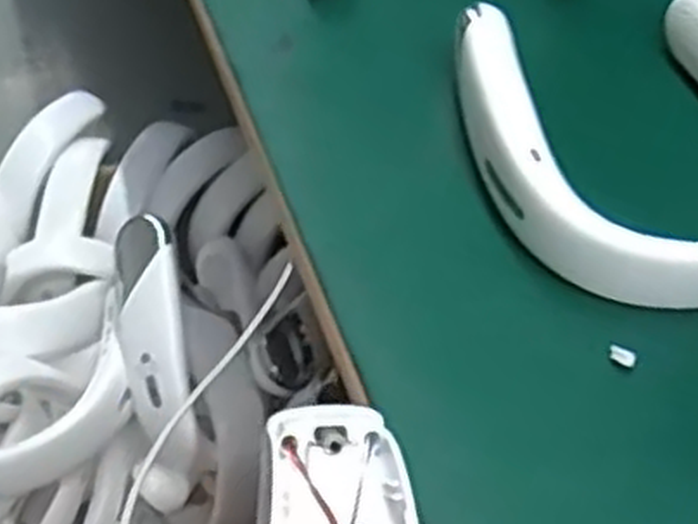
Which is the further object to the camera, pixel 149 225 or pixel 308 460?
pixel 149 225

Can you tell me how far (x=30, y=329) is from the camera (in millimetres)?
846

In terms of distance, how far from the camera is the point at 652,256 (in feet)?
1.657

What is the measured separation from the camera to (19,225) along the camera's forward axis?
0.949m

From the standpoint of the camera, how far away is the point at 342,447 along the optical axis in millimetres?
349

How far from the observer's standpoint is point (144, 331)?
794mm

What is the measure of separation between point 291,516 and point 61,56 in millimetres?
1620

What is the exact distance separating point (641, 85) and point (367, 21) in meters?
0.186

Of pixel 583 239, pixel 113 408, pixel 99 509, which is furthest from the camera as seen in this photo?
pixel 99 509

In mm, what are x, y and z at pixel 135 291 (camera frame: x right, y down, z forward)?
(-166, 23, 795)

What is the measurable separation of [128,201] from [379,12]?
0.412m

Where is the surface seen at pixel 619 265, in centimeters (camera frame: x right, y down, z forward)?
(13.5, 0.2, 51.0)

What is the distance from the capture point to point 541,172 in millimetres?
506

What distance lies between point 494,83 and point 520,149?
4.5 cm

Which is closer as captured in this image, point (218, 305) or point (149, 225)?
point (149, 225)

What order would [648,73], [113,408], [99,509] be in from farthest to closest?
[99,509] > [113,408] > [648,73]

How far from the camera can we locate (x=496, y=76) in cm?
53.5

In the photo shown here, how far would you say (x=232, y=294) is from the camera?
94.5 cm

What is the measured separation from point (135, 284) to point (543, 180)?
397 millimetres

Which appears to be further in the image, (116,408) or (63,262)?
(63,262)

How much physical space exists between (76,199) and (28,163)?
2.39 inches

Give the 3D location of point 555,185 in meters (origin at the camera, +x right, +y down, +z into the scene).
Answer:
(0.103, -0.038, 0.505)

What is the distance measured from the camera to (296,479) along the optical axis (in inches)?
13.36
